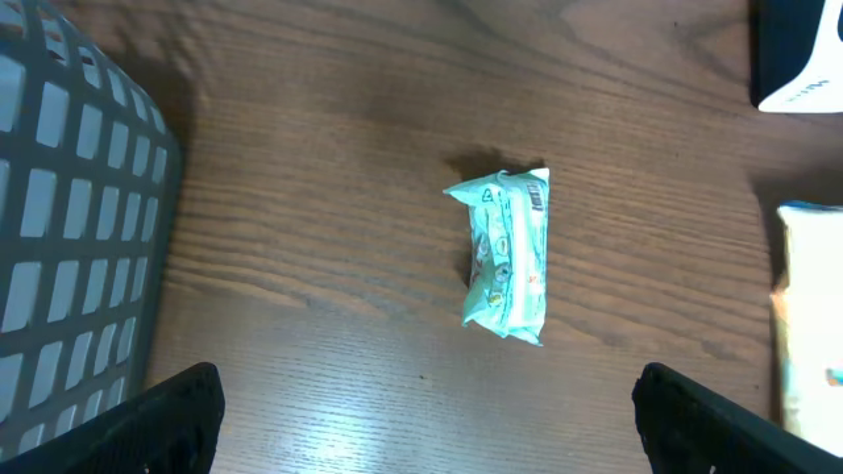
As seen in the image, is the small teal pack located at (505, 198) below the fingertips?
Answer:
No.
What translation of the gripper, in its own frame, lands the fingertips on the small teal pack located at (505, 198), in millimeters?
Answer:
Right by 53 millimeters, down by 28 millimeters, forward by 193 millimeters.
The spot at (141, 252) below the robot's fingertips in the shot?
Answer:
No.
